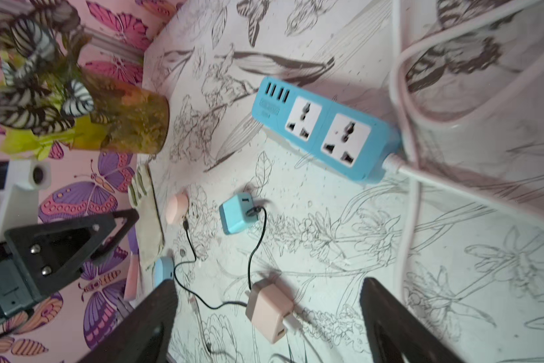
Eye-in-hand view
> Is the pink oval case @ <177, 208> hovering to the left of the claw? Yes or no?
yes
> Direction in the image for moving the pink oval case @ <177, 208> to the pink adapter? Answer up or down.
down
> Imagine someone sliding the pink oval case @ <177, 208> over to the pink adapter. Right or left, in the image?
right
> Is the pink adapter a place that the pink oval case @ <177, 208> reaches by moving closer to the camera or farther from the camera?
closer
